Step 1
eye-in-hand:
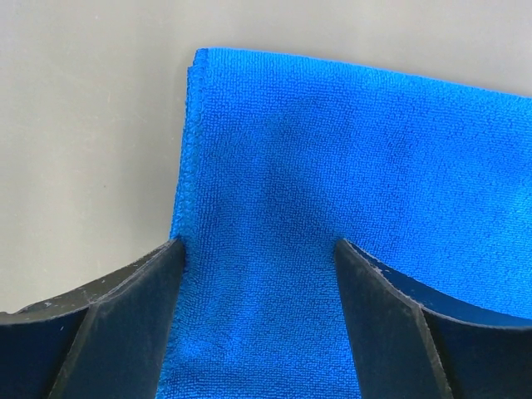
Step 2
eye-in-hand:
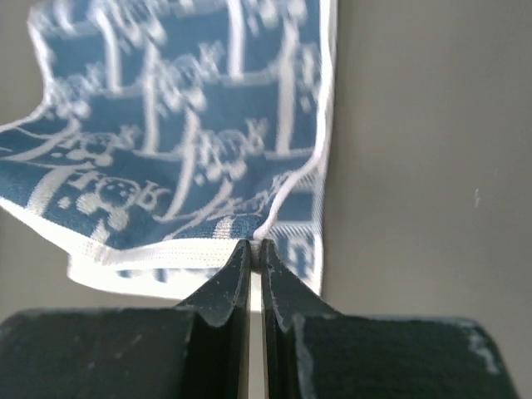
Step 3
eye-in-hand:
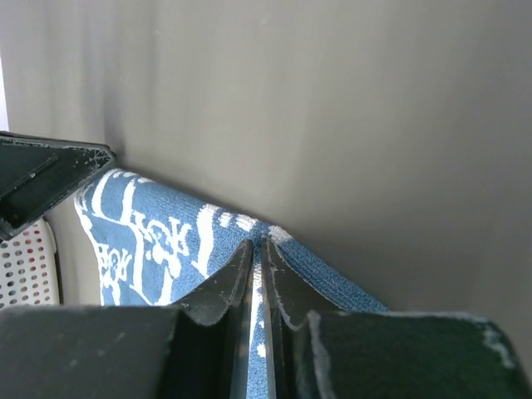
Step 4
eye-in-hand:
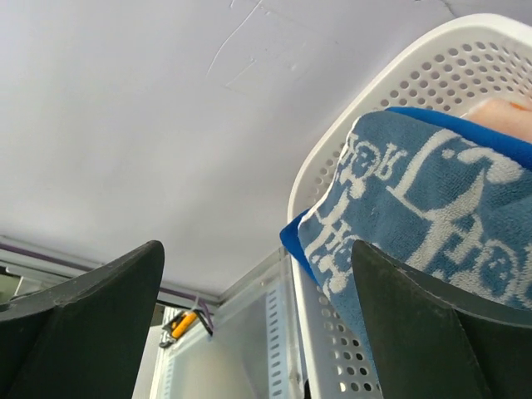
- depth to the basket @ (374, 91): 310 mm
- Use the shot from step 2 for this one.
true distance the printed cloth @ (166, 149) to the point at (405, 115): 180 mm
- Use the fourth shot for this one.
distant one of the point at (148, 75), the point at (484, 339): the point at (148, 75)
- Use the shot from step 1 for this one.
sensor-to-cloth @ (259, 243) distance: 138 mm
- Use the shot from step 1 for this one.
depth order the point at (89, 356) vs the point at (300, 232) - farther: the point at (300, 232)
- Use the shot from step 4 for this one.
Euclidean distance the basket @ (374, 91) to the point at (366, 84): 13 mm
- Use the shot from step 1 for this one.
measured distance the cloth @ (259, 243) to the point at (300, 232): 18 mm
